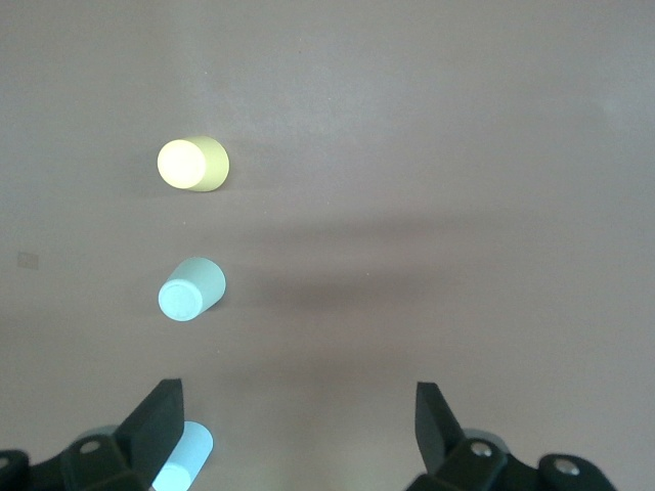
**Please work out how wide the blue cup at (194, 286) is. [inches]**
2.6 inches

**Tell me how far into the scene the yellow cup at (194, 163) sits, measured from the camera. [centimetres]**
46.2 centimetres

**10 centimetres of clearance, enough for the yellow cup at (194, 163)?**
yep

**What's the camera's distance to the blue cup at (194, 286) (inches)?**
19.5 inches

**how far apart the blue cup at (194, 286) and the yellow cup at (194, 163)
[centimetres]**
15.3 centimetres

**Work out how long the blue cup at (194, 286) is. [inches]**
3.9 inches

